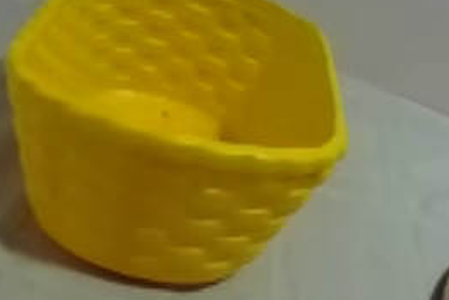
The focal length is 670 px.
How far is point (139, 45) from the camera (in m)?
0.50
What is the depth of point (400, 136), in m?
0.63
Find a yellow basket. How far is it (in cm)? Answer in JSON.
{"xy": [173, 91], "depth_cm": 52.6}
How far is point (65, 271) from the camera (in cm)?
38.0
